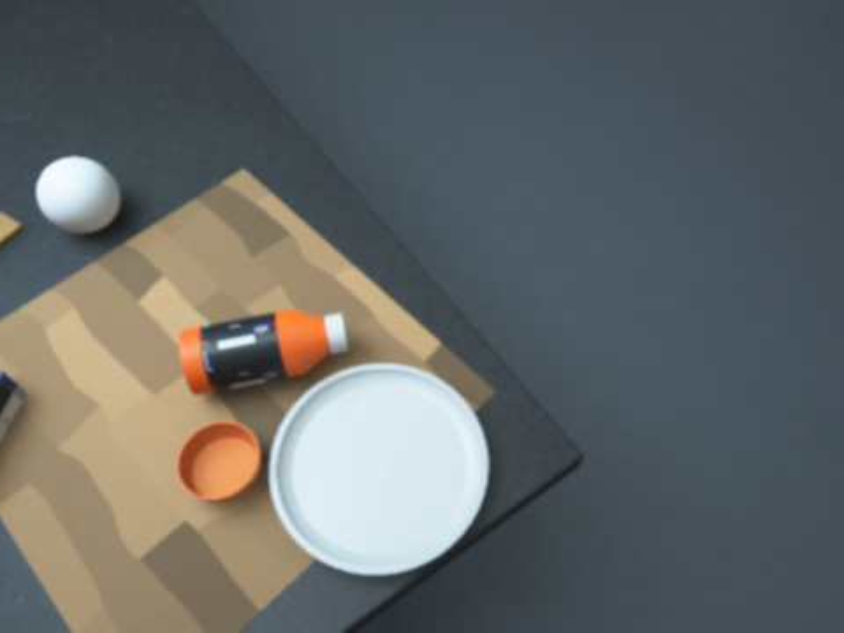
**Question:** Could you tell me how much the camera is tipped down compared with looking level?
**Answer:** 58°

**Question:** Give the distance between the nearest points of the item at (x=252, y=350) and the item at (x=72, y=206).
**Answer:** 15.5 cm

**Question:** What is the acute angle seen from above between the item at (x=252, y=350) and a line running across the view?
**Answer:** 13°

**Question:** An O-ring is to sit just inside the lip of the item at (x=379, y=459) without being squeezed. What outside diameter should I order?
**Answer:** 15.1 cm

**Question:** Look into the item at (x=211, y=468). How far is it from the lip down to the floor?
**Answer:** 2.0 cm

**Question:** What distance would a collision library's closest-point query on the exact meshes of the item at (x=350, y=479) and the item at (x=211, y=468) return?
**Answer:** 0.7 cm

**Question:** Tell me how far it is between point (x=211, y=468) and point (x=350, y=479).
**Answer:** 10.5 cm

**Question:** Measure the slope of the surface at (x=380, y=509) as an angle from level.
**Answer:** 0°

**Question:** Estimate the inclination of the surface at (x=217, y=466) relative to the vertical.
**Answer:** 90°

